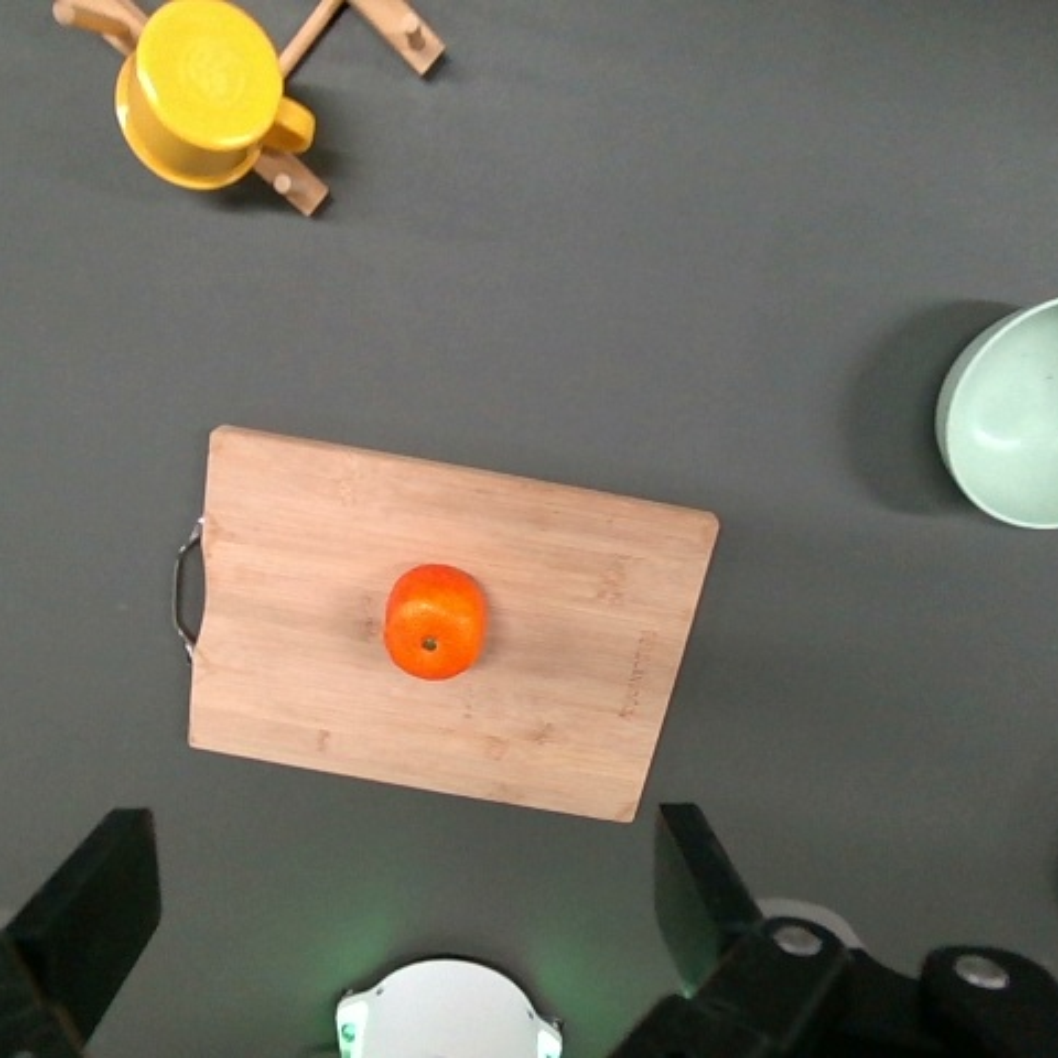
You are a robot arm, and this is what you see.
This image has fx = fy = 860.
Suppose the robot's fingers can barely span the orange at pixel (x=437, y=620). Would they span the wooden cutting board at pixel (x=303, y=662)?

no

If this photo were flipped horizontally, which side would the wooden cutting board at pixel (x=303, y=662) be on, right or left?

right

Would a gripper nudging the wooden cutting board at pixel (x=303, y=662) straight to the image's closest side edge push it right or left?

left

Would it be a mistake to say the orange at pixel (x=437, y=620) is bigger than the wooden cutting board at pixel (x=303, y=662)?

yes

